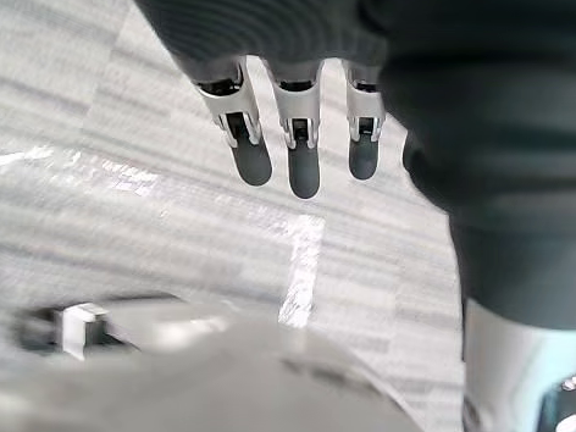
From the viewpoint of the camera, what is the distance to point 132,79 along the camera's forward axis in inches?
23.01

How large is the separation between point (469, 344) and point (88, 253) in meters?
0.540

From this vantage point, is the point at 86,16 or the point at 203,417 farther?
the point at 86,16

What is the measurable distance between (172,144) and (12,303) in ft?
0.928

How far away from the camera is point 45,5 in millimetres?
570

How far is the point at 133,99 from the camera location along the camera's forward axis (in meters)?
0.579

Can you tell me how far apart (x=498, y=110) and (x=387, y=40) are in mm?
25

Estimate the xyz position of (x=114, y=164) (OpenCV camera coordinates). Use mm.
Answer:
(-237, -71, 555)

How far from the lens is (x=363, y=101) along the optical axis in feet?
0.476

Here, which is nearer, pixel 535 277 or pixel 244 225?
pixel 535 277

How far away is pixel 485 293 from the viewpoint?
0.067m

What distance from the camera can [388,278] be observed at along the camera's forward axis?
0.660 metres

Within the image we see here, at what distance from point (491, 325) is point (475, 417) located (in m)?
0.027

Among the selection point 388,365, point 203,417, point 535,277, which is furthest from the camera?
point 388,365

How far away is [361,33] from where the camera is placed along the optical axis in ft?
0.247

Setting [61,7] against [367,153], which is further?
[61,7]

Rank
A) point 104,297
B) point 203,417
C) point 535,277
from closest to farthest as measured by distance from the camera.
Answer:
point 535,277
point 203,417
point 104,297

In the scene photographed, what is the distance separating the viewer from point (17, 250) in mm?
505

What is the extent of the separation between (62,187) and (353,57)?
21.30 inches

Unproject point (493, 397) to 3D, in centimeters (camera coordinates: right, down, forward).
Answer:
(4.3, 3.8, 7.1)

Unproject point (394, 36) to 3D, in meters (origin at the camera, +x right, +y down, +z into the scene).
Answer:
(0.018, -0.031, 0.063)

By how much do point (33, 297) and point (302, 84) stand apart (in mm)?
507

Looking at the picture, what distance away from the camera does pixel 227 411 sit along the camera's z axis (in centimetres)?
18.0
